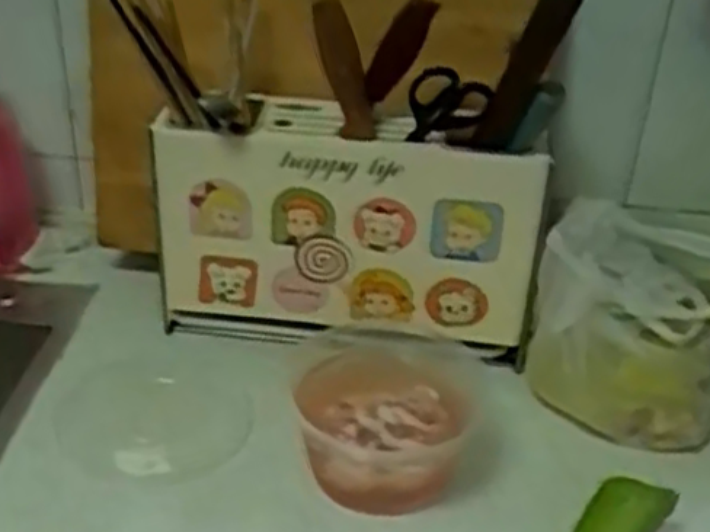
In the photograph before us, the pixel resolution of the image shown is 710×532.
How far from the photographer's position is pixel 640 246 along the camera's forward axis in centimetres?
93.6

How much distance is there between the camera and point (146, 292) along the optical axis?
1023mm

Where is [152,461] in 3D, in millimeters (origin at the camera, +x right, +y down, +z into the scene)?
(-183, 176, 858)

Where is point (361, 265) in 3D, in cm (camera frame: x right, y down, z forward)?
(0.6, -0.1, 89.6)

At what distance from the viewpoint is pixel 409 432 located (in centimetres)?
78.8

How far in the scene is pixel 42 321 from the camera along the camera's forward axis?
98.7 centimetres

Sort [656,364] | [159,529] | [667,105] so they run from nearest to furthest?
[159,529], [656,364], [667,105]

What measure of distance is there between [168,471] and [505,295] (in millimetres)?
349

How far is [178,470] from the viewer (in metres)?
0.848

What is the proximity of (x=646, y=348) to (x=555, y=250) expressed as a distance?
0.431 feet

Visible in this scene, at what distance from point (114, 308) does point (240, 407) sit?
0.649 ft

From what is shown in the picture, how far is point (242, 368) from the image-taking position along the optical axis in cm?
93.4

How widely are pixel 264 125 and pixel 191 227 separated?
118 mm

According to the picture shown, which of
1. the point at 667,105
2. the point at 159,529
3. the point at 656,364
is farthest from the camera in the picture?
the point at 667,105

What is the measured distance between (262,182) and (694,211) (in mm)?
465

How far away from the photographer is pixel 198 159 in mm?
835

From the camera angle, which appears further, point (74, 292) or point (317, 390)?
point (74, 292)

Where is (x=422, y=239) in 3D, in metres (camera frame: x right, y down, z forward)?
(0.061, -0.024, 0.876)

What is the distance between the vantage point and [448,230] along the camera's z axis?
2.823 feet

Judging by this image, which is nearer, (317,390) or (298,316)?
(317,390)

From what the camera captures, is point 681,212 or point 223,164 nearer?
point 223,164

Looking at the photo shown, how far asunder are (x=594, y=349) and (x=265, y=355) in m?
0.313

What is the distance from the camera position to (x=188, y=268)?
36.10 inches
